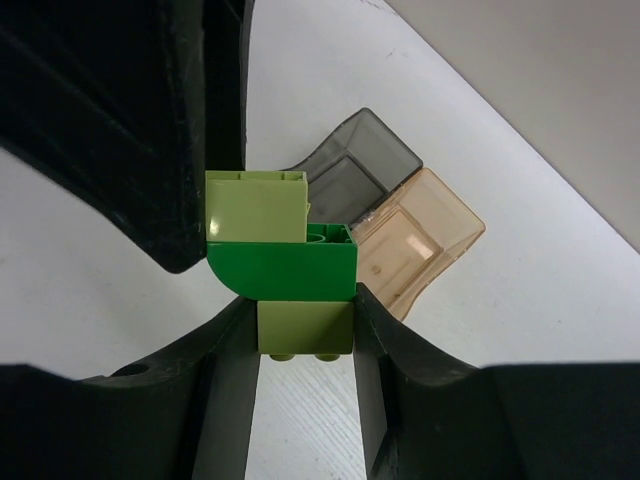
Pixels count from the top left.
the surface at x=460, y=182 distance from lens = 452 millimetres
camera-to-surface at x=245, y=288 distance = 124 millimetres
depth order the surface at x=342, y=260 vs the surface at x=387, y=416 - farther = the surface at x=342, y=260
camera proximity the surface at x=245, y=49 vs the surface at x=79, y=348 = the surface at x=245, y=49
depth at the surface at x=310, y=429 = 321 millimetres
